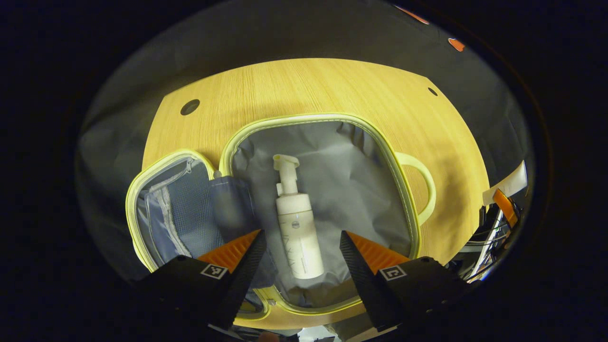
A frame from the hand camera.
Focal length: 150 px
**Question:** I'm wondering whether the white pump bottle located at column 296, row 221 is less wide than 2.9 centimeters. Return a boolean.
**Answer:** false

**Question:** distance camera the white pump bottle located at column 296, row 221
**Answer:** Somewhere near 7.1 inches.

